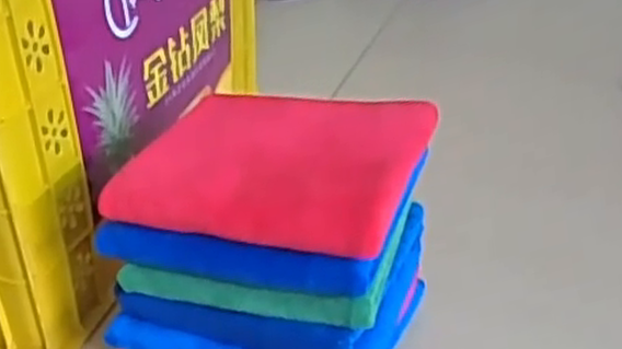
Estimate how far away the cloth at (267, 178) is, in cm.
51.2
